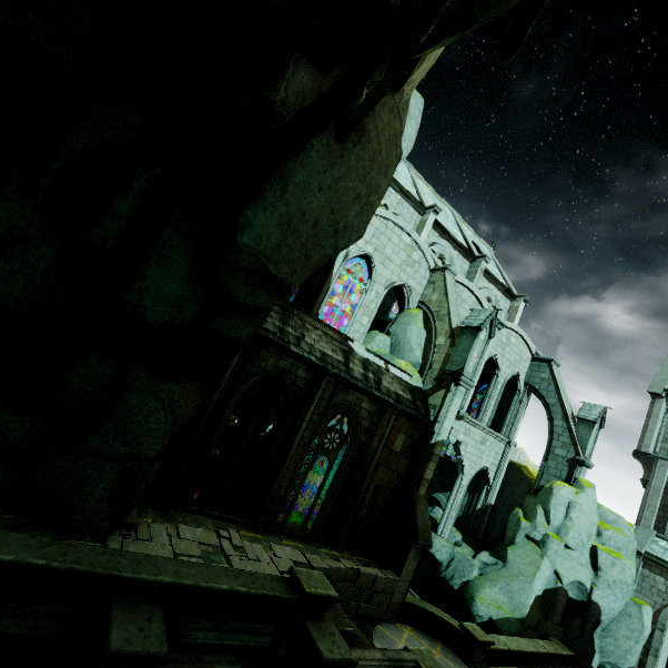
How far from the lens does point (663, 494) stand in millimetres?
21343

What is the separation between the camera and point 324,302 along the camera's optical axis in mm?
16930

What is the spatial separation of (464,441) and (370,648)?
15.3 metres

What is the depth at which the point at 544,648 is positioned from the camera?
15.4 meters

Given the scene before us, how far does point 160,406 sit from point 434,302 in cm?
1446

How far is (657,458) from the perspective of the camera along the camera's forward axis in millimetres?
22046

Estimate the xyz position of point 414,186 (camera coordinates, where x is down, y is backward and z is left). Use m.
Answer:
(-11.03, -26.61, -6.02)

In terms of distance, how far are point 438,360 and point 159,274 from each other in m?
12.8

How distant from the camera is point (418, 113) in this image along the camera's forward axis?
46.2ft

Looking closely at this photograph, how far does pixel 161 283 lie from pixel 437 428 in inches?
475

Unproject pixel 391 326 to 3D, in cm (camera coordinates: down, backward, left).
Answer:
(-43, -1903, -307)

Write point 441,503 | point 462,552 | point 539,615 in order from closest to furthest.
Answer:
1. point 539,615
2. point 462,552
3. point 441,503

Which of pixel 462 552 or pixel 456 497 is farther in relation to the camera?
pixel 456 497

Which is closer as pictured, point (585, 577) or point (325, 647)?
point (325, 647)

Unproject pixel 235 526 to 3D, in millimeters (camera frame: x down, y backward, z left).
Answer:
(6084, -11205, 3111)

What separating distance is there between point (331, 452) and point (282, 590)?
572 cm

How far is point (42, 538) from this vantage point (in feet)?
19.1

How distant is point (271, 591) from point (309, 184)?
8.86m

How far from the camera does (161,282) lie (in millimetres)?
7441

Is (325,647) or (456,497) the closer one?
(325,647)

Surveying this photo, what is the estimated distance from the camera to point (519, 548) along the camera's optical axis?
62.6 ft

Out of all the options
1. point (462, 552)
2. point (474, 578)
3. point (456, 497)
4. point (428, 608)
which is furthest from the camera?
point (456, 497)

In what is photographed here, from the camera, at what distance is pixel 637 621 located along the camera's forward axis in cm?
1739
